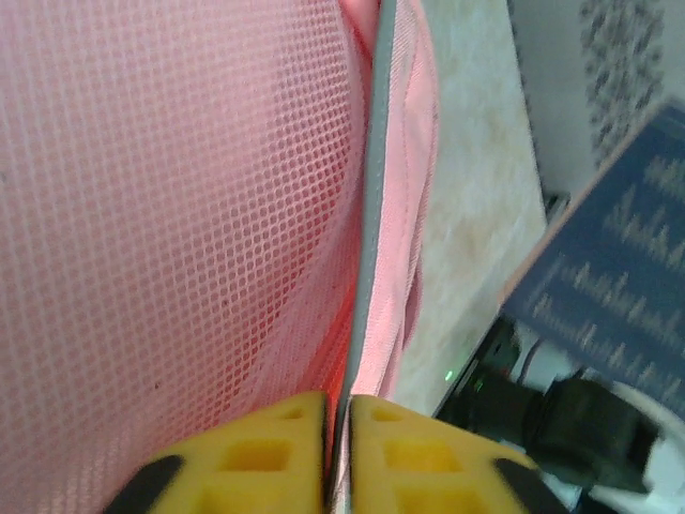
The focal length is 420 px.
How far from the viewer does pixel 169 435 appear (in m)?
0.09

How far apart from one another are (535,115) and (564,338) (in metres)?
0.40

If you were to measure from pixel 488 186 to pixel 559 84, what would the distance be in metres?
0.19

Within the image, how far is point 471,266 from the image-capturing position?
1.349 ft

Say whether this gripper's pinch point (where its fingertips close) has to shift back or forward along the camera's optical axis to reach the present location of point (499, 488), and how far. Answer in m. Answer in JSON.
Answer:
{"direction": "back", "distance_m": 0.037}

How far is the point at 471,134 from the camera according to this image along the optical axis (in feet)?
1.26

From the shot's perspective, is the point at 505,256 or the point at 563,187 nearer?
the point at 505,256

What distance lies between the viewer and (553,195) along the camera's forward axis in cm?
58.1

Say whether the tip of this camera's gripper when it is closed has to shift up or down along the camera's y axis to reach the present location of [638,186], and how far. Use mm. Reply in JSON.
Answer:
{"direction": "up", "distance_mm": 71}

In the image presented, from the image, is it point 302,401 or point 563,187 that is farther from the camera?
point 563,187

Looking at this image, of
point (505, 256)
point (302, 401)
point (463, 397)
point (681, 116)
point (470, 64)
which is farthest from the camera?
point (505, 256)

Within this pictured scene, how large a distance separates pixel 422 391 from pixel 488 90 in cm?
28.7

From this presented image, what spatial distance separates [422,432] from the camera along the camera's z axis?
0.07 m

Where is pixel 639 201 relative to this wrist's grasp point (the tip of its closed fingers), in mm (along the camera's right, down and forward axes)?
(150, -63, 113)

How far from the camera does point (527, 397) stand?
0.39 meters

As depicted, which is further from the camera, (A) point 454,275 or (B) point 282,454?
(A) point 454,275

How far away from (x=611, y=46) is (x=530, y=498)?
53.2 centimetres

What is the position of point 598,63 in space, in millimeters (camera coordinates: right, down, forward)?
(287, -215, 454)

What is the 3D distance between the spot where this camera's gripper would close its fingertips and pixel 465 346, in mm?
356

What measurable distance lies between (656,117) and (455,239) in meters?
0.20

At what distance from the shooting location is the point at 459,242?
0.39 metres

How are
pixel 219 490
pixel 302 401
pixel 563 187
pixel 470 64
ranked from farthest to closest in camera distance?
1. pixel 563 187
2. pixel 470 64
3. pixel 302 401
4. pixel 219 490

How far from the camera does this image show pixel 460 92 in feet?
1.19

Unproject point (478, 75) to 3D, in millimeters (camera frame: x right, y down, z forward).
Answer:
(131, -169, 381)

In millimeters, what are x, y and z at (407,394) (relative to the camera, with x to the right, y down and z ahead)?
(62, 115, 362)

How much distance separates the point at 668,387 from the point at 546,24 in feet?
1.37

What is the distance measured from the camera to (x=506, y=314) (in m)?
0.23
